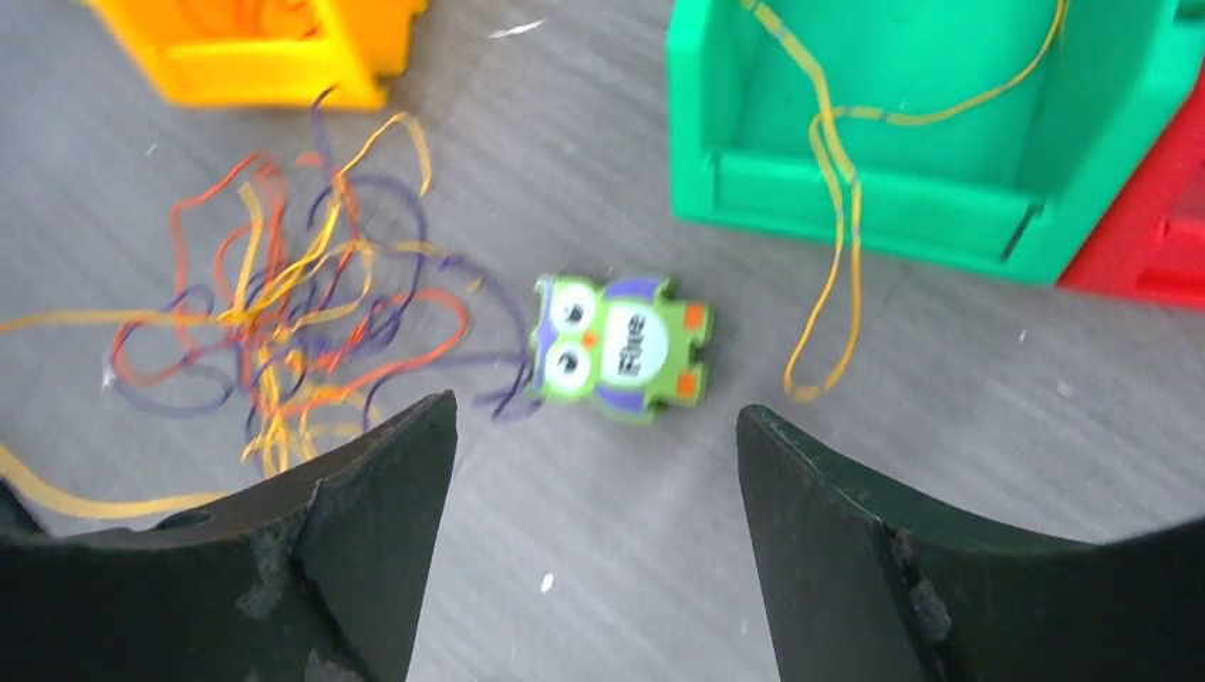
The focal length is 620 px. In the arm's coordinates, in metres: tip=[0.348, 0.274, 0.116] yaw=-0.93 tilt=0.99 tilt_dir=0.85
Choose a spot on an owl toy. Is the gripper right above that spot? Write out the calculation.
Owl toy: pixel (621, 337)
Spot straight below the gripper: (665, 404)
Offset right in the image ≈ -0.016 m
Offset up in the image ≈ 0.024 m
Image right, in the arm's axes = (cos(yaw), sin(yaw)) = (cos(-0.93), sin(-0.93)) = (0.598, -0.802)
Image up, in the arm's axes = (-sin(yaw), cos(yaw)) = (0.802, 0.598)
Move = offset right · image right + offset up · image up = -0.016 · (0.598, -0.802) + 0.024 · (0.802, 0.598) = (0.010, 0.027) m
New position = tip + move = (0.348, 0.274) + (0.010, 0.027) = (0.358, 0.301) m
Length of the move = √(0.010² + 0.027²) = 0.029 m
Lined up (within 0.02 m)? 0.029 ≥ 0.02, so no
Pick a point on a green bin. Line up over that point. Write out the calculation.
Green bin: pixel (901, 53)
Spot straight below the gripper: (665, 404)
Offset right in the image ≈ 0.086 m
Offset up in the image ≈ 0.128 m
Image right, in the arm's axes = (cos(yaw), sin(yaw)) = (cos(-0.93), sin(-0.93)) = (0.598, -0.802)
Image up, in the arm's axes = (-sin(yaw), cos(yaw)) = (0.802, 0.598)
Move = offset right · image right + offset up · image up = 0.086 · (0.598, -0.802) + 0.128 · (0.802, 0.598) = (0.154, 0.008) m
New position = tip + move = (0.348, 0.274) + (0.154, 0.008) = (0.502, 0.282) m
Length of the move = √(0.154² + 0.008²) = 0.154 m
Lined up already (within 0.02 m)? 0.154 ≥ 0.02, so no
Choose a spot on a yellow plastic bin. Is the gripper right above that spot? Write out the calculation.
Yellow plastic bin: pixel (228, 53)
Spot straight below the gripper: (665, 404)
Offset right in the image ≈ -0.182 m
Offset up in the image ≈ 0.147 m
Image right, in the arm's axes = (cos(yaw), sin(yaw)) = (cos(-0.93), sin(-0.93)) = (0.598, -0.802)
Image up, in the arm's axes = (-sin(yaw), cos(yaw)) = (0.802, 0.598)
Move = offset right · image right + offset up · image up = -0.182 · (0.598, -0.802) + 0.147 · (0.802, 0.598) = (0.009, 0.234) m
New position = tip + move = (0.348, 0.274) + (0.009, 0.234) = (0.357, 0.508) m
Length of the move = √(0.009² + 0.234²) = 0.234 m
Lined up (within 0.02 m)? 0.234 ≥ 0.02, so no
